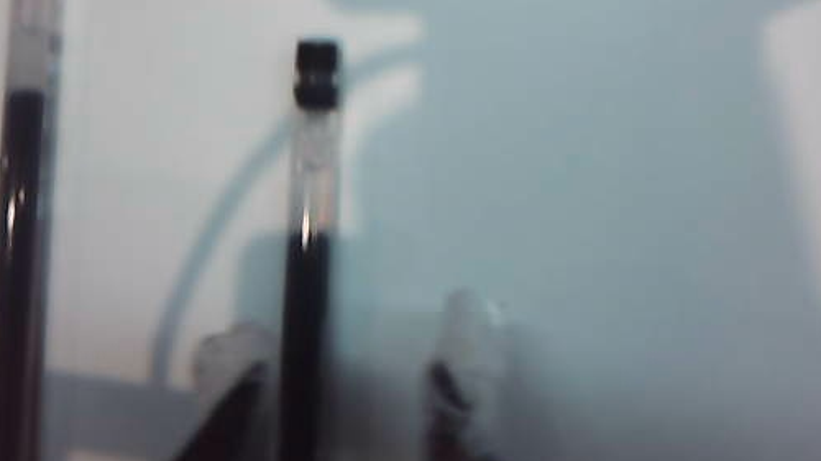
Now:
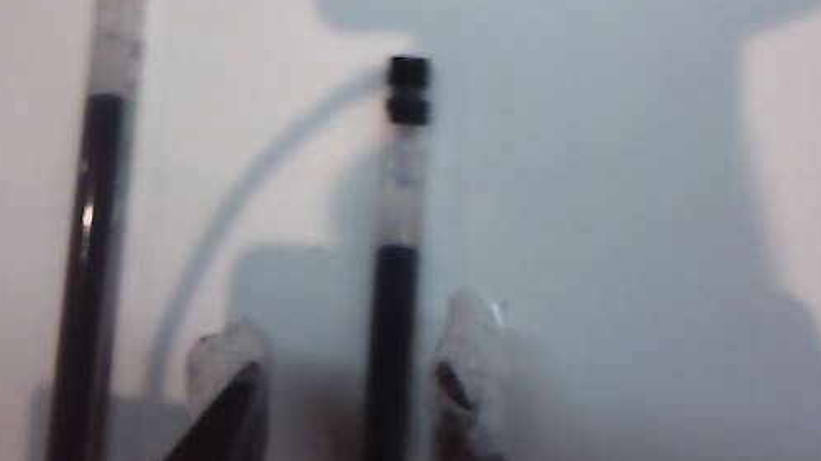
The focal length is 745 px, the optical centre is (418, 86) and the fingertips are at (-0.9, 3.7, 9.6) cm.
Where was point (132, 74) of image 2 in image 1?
[50, 69]
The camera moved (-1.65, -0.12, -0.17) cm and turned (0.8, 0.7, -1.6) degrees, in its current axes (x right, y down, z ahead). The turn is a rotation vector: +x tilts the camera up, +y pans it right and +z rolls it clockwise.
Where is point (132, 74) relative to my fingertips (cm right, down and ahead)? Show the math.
In image 1: (50, 69)
Lens distortion: small
Corrected for the turn = (50, 69) rotated by (-0.8, -0.7, 1.6) degrees = (39, 69)
Shift in x = 39 - 132 = -93 px
Pixels from centre = 39 - 418 = -379 px
Depth = (focal length * move right - pixels from centre * move ahead) / shift = (745 * (-1.65) - (-379) * (-0.17)) / (-93) = (-1229.25 - 64.43) / (-93) = -1293.68 / (-93) = 13.9 cm
Right of the camera = (x - centre x) * depth / focal length = (132 - 418) * 13.9 / 745 = -5.3 cm
Down from the camera = (y - centre y) * depth / focal length = (74 - 86) * 13.9 / 745 = -0.2 cm
Offset = (right, down, depth) - fingertips = (-5.3, -0.2, 13.9) - (-0.9, 3.7, 9.6) = (-4.4, -3.9, 4.3) cm
Between the fingers? no
